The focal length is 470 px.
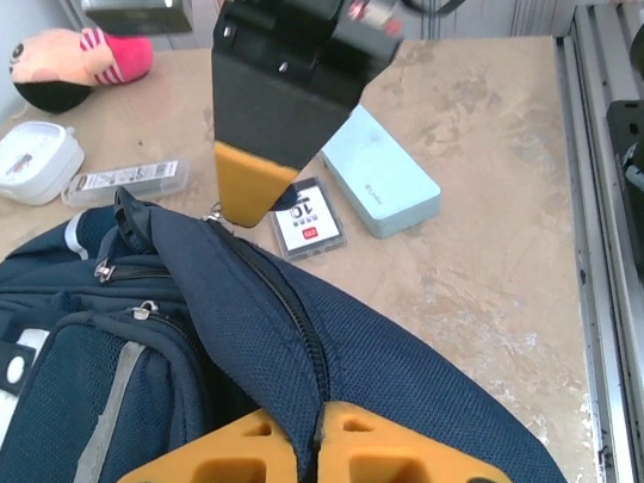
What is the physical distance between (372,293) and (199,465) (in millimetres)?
304

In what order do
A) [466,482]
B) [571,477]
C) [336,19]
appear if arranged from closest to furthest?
[466,482]
[336,19]
[571,477]

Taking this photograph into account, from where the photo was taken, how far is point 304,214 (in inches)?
16.50

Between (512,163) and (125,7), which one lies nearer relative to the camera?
(125,7)

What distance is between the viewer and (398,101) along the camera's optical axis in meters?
0.527

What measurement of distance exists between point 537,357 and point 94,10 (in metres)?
0.317

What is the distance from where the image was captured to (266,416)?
3.22 inches

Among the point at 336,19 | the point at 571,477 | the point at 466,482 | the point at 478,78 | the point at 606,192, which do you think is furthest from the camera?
the point at 478,78

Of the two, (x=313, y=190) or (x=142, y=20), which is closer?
(x=142, y=20)

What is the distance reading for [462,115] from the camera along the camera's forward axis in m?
0.495

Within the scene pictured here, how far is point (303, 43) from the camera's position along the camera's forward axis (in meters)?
0.173

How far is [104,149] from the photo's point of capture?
1.815 ft

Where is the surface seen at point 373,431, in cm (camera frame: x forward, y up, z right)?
(7.6, -3.1, 0.9)

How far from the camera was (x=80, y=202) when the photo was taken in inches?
18.87

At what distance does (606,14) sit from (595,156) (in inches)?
10.51

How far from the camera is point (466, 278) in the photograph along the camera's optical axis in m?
0.363

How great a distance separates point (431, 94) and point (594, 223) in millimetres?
227

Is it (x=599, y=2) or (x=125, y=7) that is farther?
(x=599, y=2)

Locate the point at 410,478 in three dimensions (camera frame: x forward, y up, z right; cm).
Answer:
(7.0, -3.6, 1.3)

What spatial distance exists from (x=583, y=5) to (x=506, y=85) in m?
0.199

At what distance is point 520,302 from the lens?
0.344m

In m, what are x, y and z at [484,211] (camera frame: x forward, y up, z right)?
(0.406, 0.025, 0.139)

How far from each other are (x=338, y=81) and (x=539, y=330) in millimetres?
242
